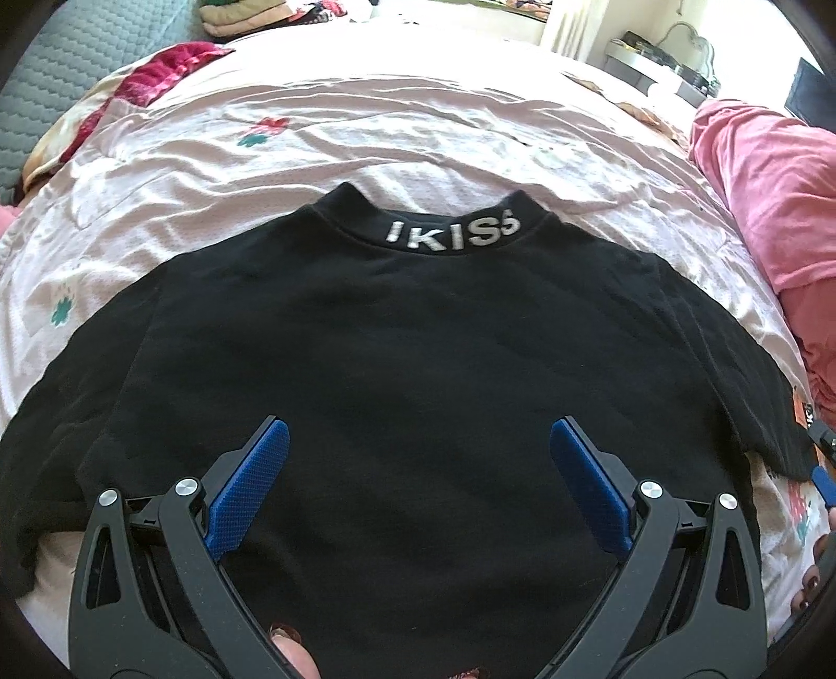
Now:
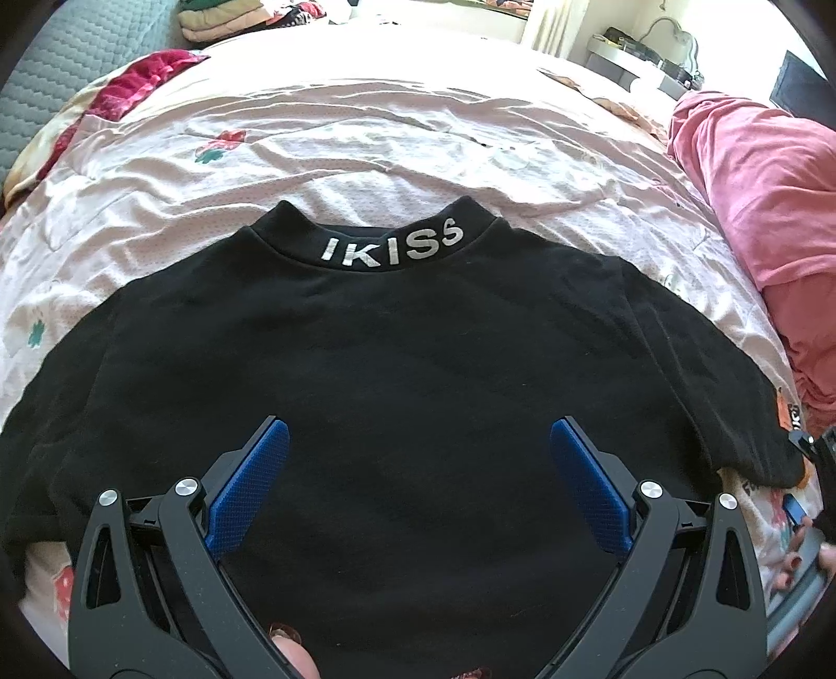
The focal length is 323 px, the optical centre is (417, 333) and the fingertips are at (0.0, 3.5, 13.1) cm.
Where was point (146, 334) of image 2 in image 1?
[196, 307]
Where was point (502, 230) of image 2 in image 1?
[554, 223]
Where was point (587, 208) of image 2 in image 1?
[622, 208]
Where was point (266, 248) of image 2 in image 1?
[330, 227]
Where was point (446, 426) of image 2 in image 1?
[514, 402]
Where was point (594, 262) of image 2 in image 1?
[634, 258]
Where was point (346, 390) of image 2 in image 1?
[417, 366]
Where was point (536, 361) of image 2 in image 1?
[590, 345]
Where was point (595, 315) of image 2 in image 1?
[639, 306]
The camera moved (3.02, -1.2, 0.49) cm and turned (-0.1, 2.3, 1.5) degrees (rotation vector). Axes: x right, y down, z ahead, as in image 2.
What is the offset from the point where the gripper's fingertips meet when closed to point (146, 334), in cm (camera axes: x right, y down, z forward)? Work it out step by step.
Match in image 1: (196, 307)
Lens distortion: too large to triangulate
Depth: about 14.2 cm
Right of the camera: about -16.2 cm
Down from the camera: about 0.0 cm
Offset = (right, down, depth) - fingertips = (-16.2, 0.0, 14.2) - (0.0, 3.5, 13.1) = (-16.2, -3.5, 1.1) cm
Between the fingers? no
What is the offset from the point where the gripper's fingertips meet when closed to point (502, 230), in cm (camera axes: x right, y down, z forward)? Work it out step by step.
Match in image 1: (554, 223)
Lens distortion: too large to triangulate
Depth: about 21.3 cm
Right of the camera: about 6.0 cm
Down from the camera: about -7.3 cm
Offset = (right, down, depth) - fingertips = (6.0, -7.3, 21.3) - (0.0, 3.5, 13.1) = (6.0, -10.8, 8.2) cm
Between the fingers? no
